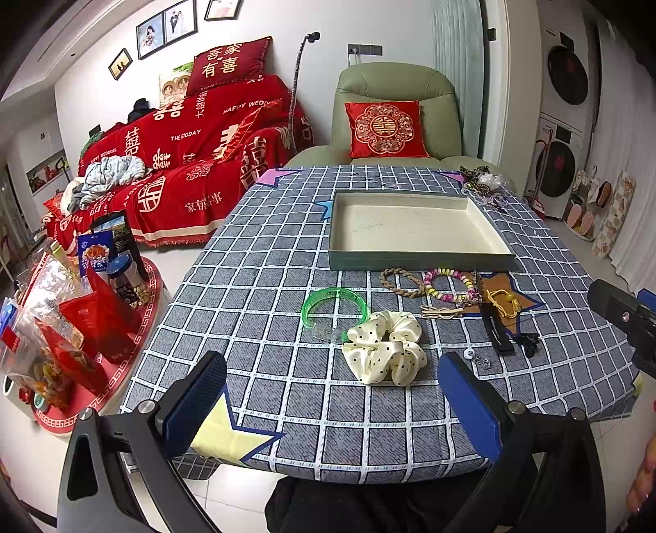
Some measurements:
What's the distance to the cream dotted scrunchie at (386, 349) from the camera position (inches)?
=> 8.0
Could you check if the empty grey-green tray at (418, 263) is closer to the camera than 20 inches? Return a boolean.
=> true
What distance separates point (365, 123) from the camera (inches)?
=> 44.1
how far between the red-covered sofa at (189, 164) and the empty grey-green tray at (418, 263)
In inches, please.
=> 63.9
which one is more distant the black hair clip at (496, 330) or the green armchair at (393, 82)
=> green armchair
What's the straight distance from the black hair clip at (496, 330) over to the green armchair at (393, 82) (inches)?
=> 59.3
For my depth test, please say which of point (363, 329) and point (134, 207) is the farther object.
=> point (134, 207)
